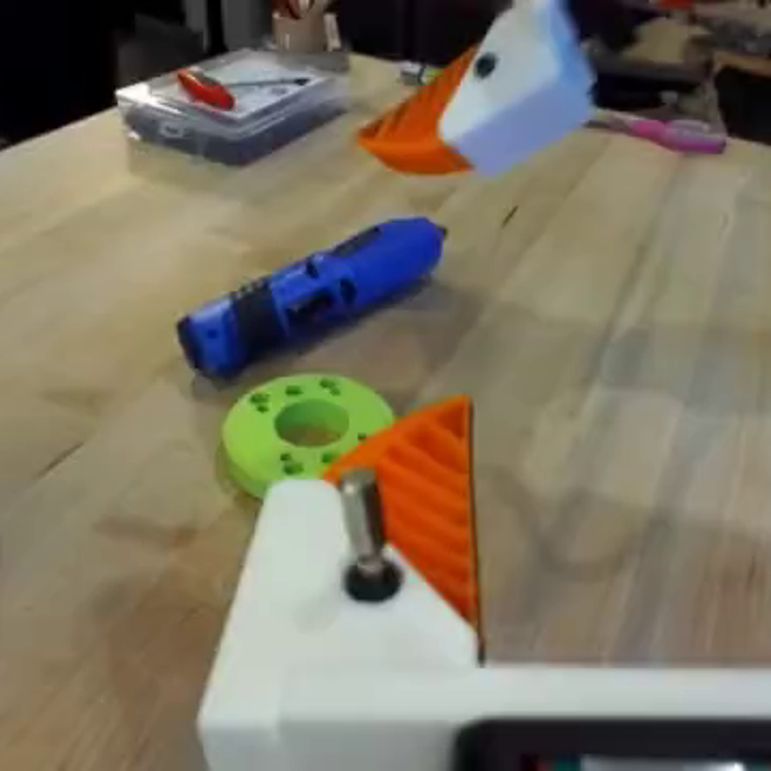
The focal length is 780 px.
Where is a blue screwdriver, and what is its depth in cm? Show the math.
Location: (294, 303)
Edge pixels: (299, 262), (331, 328)
Apparent size = sqrt((331 - 299)**2 + (328 - 262)**2) = 73 px
Actual size ~ 4.5 cm
Distance = focal length * actual size / apparent size = 780 * 4.5 / 73 = 48.1 cm
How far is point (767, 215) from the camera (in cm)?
72.6
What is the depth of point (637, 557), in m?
0.377
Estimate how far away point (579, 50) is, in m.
0.295
